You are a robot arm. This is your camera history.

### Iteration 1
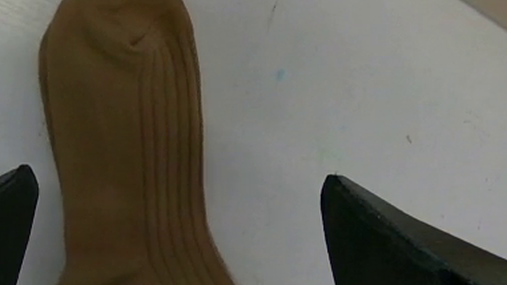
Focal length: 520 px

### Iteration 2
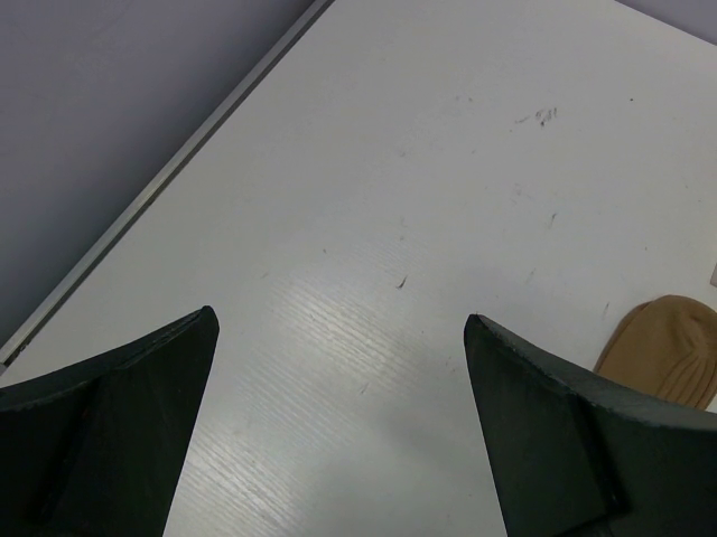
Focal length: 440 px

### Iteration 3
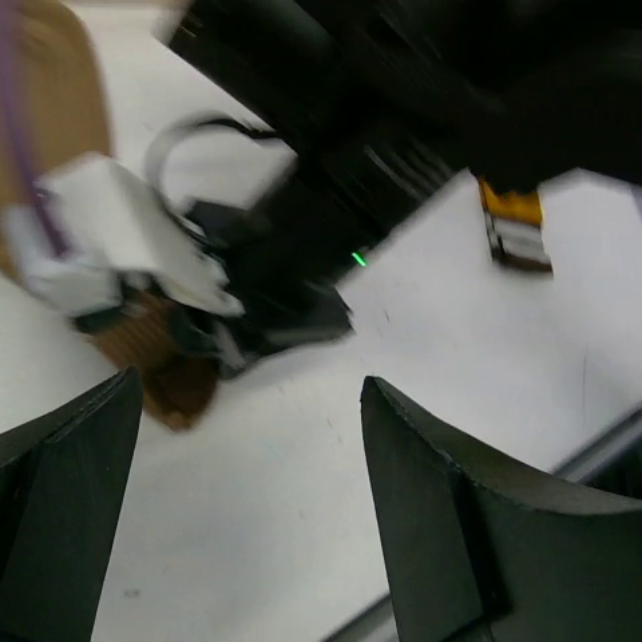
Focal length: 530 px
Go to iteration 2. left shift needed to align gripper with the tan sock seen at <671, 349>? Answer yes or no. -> No.

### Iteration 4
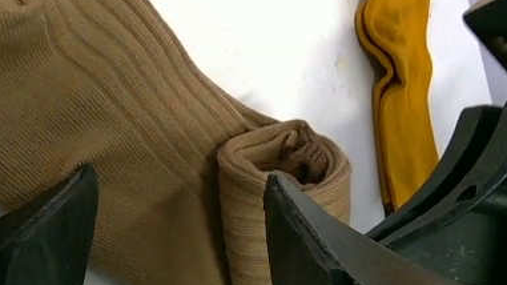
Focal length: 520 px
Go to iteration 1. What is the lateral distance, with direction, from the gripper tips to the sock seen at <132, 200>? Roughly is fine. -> 28 mm left.

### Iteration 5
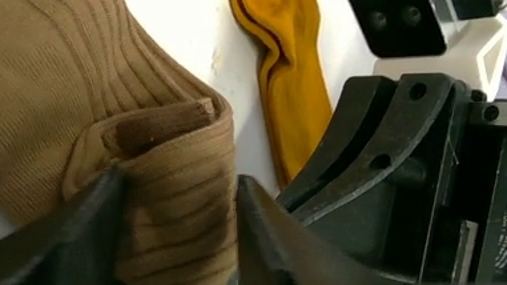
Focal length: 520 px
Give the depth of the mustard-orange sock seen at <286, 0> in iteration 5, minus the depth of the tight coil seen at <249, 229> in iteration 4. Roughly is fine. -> 108 mm.
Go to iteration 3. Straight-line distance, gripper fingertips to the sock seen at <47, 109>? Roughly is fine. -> 261 mm.
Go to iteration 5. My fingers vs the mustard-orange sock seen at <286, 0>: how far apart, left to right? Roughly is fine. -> 51 mm right.
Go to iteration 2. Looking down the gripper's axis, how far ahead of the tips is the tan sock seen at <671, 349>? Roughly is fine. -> 87 mm.
